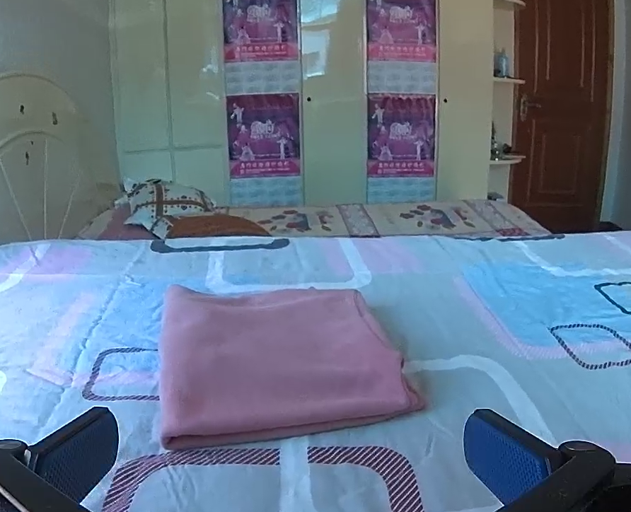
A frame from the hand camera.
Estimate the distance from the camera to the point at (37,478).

~7.7cm.

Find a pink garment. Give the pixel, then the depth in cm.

(279,362), 52.2cm

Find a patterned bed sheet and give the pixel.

(541,320)

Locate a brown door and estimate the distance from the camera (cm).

(562,93), 334.8cm

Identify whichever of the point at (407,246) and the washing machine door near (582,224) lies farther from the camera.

Not visible.

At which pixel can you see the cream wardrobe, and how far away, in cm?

(329,44), 265.3cm

